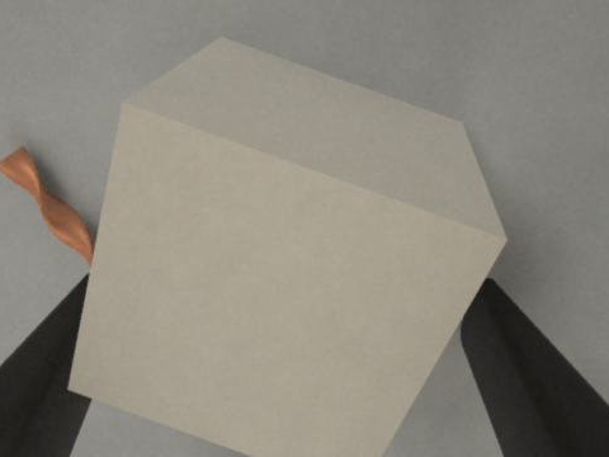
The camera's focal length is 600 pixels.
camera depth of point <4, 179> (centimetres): 13.2
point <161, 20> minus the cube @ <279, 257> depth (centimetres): 3.6
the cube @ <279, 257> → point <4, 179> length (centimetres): 8.6
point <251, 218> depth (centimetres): 7.5
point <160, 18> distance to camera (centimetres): 11.3
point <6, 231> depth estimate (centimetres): 13.9
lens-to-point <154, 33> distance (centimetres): 11.4
